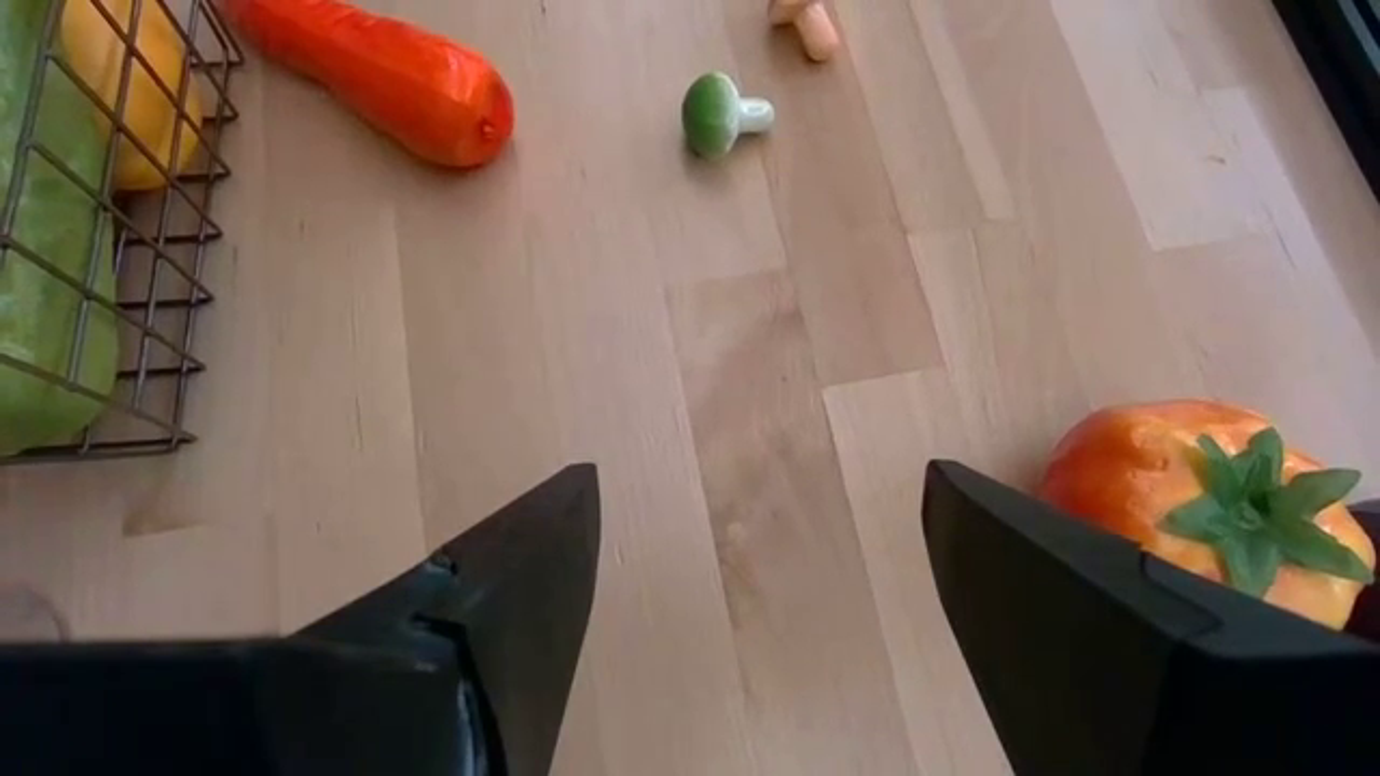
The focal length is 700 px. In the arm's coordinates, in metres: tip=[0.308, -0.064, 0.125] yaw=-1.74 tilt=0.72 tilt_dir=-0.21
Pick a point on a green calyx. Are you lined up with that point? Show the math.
Green calyx: pixel (1245, 520)
Spot straight below the gripper: (707, 580)
Gap right in the picture ≈ 0.137 m
Gap up in the picture ≈ 0.010 m
Picture right, in the arm's axes = (cos(yaw), sin(yaw)) = (cos(-1.74), sin(-1.74)) = (-0.168, -0.986)
Picture up, in the arm's axes = (-sin(yaw), cos(yaw)) = (0.986, -0.168)
Move = gap right * picture right + gap up * picture up = 0.137 * (-0.168, -0.986) + 0.010 * (0.986, -0.168) = (-0.013, -0.137) m
Target = tip + move = (0.308, -0.064) + (-0.013, -0.137) = (0.295, -0.201) m
Distance to move = sqrt((-0.013)^2 + (-0.137)^2) = 0.138 m
Lined up (within 0.02 m)? 0.138 >= 0.02, so no
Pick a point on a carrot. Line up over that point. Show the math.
Carrot: pixel (380, 78)
Spot straight below the gripper: (707, 580)
Gap right in the picture ≈ -0.120 m
Gap up in the picture ≈ 0.172 m
Picture right, in the arm's axes = (cos(yaw), sin(yaw)) = (cos(-1.74), sin(-1.74)) = (-0.168, -0.986)
Picture up, in the arm's axes = (-sin(yaw), cos(yaw)) = (0.986, -0.168)
Move = gap right * picture right + gap up * picture up = -0.120 * (-0.168, -0.986) + 0.172 * (0.986, -0.168) = (0.190, 0.089) m
Target = tip + move = (0.308, -0.064) + (0.190, 0.089) = (0.498, 0.025) m
Distance to move = sqrt(0.190^2 + 0.089^2) = 0.210 m
Already lined up (within 0.02 m)? 0.210 >= 0.02, so no
